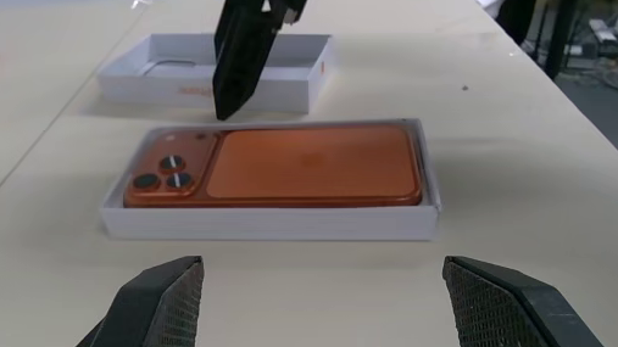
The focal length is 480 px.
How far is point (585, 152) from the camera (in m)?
0.29
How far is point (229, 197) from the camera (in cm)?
24.6
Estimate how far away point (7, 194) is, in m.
0.31
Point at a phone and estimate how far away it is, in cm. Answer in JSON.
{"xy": [358, 166], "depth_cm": 25.5}
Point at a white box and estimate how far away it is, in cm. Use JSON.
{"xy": [413, 222], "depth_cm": 23.3}
